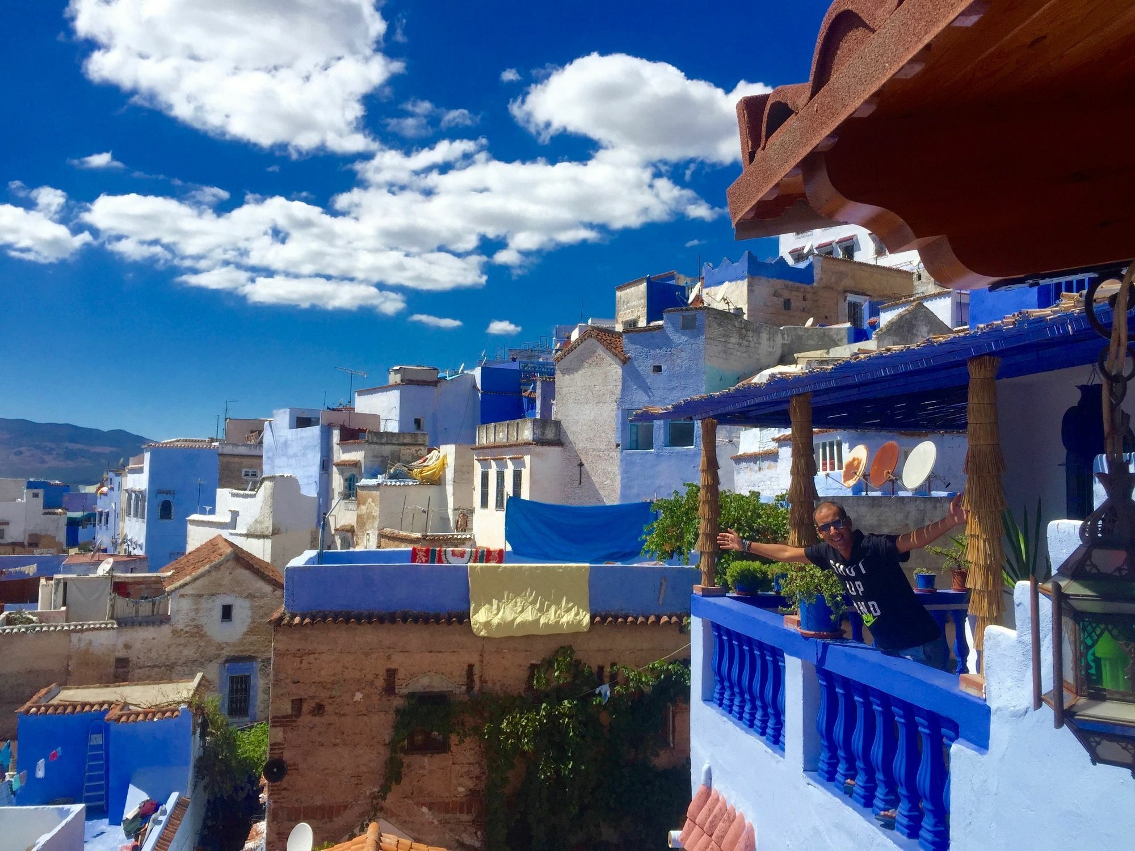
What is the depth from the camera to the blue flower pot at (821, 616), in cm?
509.0
